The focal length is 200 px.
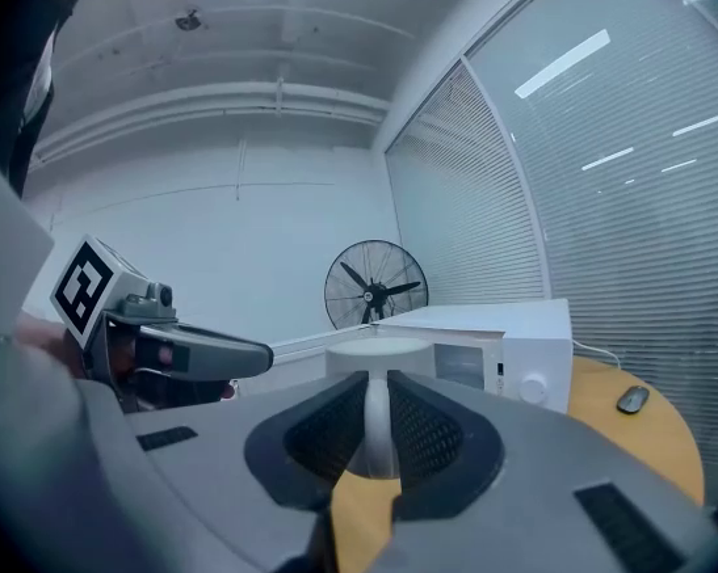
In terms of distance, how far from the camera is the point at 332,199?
5.839 ft

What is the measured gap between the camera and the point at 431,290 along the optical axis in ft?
4.42

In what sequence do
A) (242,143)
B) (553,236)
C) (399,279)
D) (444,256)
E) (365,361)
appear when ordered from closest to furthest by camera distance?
(365,361) < (553,236) < (444,256) < (399,279) < (242,143)

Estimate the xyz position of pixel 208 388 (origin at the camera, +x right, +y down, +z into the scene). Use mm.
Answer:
(-131, 89, 142)

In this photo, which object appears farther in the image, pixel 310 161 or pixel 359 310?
pixel 310 161

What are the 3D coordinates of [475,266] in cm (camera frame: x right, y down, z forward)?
(62.9, -10.2, 95.9)

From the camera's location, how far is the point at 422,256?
1402mm

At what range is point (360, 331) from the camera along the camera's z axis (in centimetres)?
50.9

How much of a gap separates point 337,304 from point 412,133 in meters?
1.47

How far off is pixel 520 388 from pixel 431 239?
3.944 ft

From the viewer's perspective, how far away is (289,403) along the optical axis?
68mm

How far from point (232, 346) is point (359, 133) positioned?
2.54m

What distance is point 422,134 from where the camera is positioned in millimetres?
1171

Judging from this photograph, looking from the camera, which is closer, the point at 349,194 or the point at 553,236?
the point at 553,236

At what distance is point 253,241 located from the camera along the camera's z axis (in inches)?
61.36

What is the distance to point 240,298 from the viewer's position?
1.50m

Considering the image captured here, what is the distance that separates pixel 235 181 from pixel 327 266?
115.5 centimetres

